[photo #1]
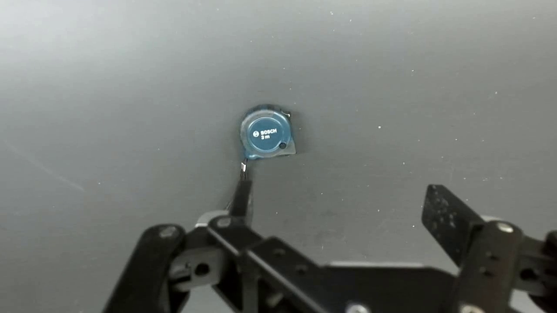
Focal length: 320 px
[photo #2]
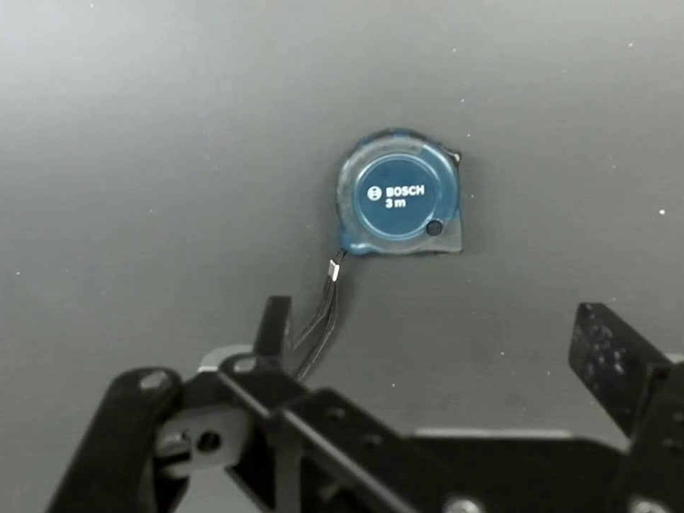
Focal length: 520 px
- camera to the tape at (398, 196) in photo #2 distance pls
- 0.250 metres
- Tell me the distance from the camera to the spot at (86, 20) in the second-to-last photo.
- 0.347 metres
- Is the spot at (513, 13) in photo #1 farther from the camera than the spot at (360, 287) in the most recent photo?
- Yes
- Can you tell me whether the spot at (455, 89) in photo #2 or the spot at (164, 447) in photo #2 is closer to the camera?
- The spot at (164, 447) in photo #2
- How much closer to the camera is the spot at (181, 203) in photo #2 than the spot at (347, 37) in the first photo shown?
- 0.075 metres
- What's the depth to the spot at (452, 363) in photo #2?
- 0.305 metres
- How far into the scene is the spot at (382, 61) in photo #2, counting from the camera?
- 0.266 metres
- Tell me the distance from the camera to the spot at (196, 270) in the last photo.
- 0.299 metres
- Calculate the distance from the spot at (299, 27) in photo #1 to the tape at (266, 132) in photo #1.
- 0.124 metres
